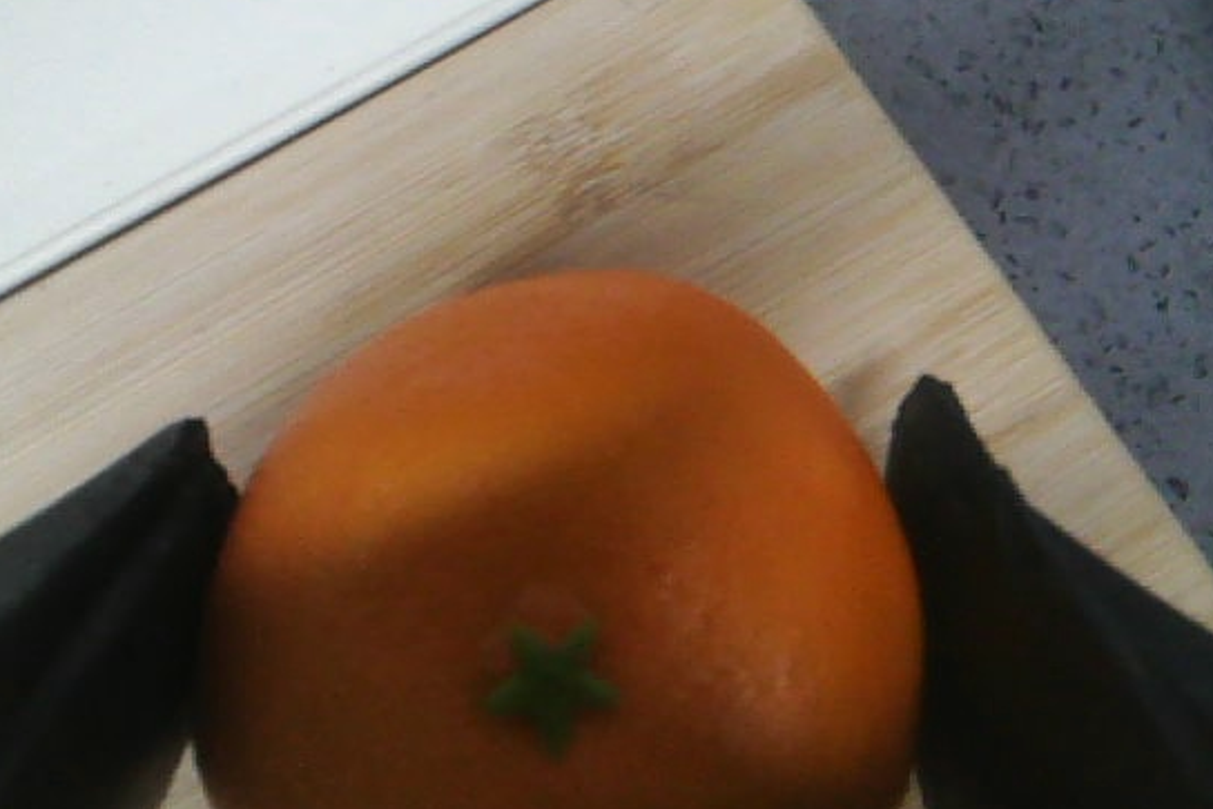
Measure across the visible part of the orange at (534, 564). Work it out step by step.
True size ≈ 6.3 cm
Edge pixels: (221, 564), (910, 564)
Size in pixels = 910 - 221 = 689 px
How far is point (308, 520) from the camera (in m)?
0.10
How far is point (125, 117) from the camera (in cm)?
18.2
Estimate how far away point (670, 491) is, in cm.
9.1
